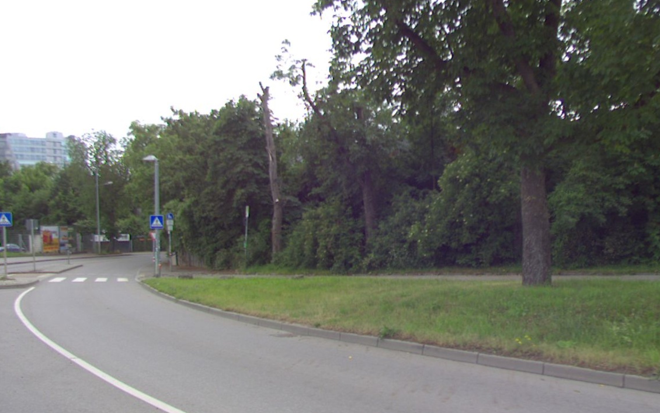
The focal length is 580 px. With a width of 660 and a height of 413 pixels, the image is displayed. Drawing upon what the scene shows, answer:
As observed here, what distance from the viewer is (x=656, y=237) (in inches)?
744

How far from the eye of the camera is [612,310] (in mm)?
8232

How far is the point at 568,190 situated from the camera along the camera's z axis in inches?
772

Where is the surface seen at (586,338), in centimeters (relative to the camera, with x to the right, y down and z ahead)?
(339, 169, 738)

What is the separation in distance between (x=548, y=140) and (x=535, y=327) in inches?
213

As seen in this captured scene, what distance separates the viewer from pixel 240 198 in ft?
101

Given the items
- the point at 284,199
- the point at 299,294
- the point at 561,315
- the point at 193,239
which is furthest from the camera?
the point at 193,239

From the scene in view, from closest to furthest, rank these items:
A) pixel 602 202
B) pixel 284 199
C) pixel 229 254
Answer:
1. pixel 602 202
2. pixel 284 199
3. pixel 229 254

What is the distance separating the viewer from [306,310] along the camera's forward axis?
43.4 feet

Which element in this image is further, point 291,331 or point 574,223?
point 574,223

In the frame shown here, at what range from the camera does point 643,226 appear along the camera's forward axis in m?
20.8

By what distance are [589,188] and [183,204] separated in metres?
29.2

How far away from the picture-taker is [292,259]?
28257mm

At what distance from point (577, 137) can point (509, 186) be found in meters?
9.64

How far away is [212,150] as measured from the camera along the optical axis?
107 feet

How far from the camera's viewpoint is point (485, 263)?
2200cm

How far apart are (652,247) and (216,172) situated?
2209 centimetres

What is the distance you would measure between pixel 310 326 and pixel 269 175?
19954 millimetres

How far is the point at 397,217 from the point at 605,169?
8.73 m

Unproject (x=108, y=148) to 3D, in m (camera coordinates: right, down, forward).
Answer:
(-25.82, -6.55, 71.73)

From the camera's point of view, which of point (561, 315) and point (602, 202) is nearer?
point (561, 315)

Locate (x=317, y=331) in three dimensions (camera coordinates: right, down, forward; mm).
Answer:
(-231, 2236, 10651)

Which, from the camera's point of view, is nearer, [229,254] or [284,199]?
[284,199]
